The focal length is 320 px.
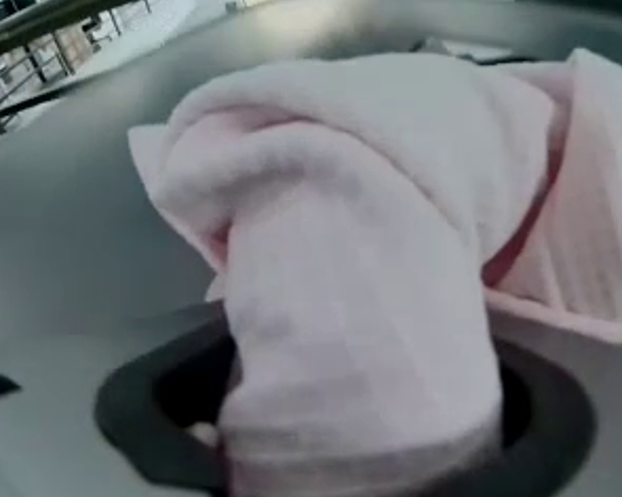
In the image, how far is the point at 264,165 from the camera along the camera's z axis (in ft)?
0.227

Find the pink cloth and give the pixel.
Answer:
(365, 224)

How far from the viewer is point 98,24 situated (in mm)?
2755

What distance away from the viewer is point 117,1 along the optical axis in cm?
48.3

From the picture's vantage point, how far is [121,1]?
48.5 cm

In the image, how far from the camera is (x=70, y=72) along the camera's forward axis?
8.479 feet

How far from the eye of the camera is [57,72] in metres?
2.562
